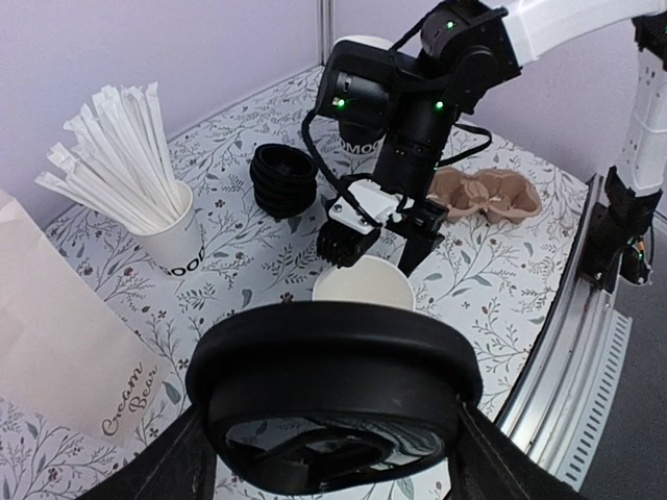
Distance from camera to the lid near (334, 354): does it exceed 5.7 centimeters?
Yes.
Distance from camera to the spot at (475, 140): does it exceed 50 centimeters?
Yes.
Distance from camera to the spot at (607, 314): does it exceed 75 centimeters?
No.
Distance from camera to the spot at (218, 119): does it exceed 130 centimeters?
No.
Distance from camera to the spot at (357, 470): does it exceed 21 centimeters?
No.
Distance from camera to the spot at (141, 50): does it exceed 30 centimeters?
Yes.
